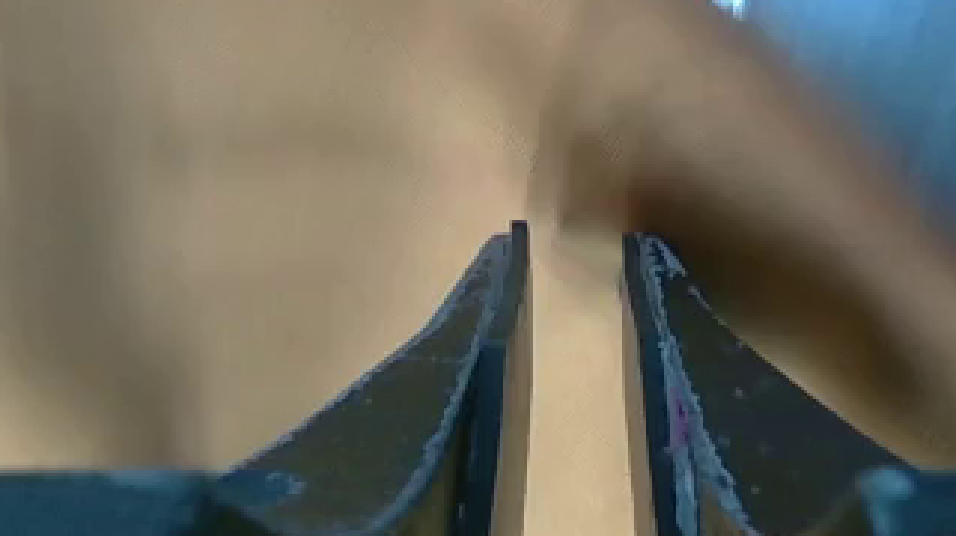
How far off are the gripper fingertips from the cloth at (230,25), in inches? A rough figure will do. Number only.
3
